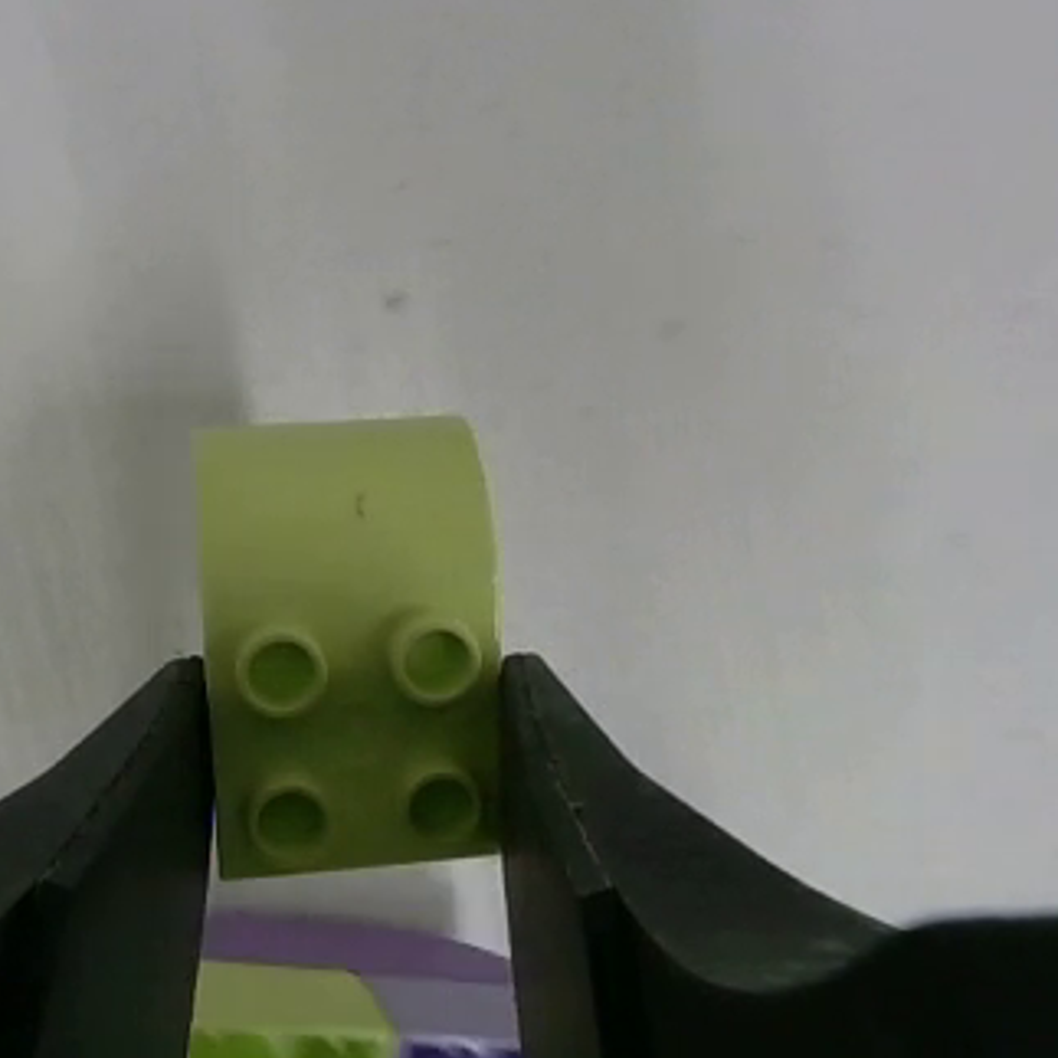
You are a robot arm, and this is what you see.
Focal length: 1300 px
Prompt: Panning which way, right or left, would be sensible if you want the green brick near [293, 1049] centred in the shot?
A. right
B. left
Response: B

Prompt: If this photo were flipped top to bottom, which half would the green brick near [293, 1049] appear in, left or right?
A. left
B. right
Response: A

